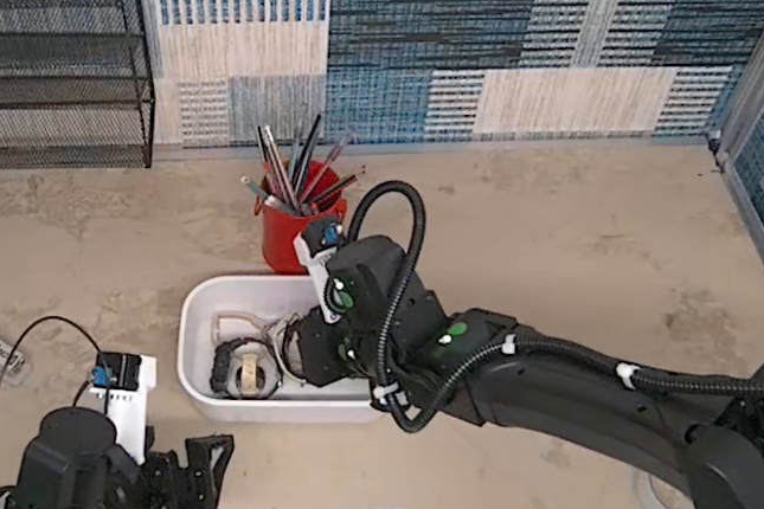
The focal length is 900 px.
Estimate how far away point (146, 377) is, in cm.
76.0
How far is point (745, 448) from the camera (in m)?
0.485
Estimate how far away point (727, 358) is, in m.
1.023
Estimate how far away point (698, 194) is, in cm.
118.7
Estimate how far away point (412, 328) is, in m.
0.713
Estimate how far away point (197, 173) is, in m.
1.216
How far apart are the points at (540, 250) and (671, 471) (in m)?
0.624
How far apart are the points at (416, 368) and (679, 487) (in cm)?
21.0
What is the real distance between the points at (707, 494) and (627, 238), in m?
0.698
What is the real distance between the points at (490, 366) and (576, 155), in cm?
68.3
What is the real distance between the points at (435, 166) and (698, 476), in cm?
80.0
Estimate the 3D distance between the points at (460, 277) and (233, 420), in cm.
33.7
